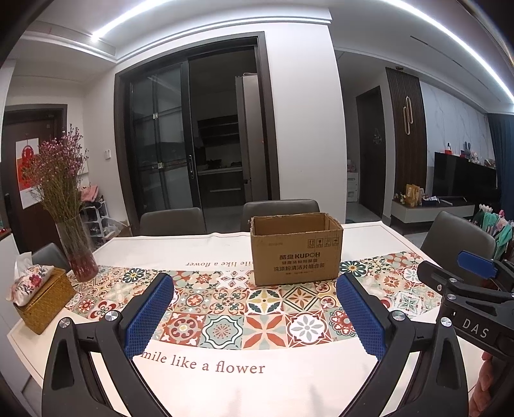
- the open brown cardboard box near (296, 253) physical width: 22.7 cm
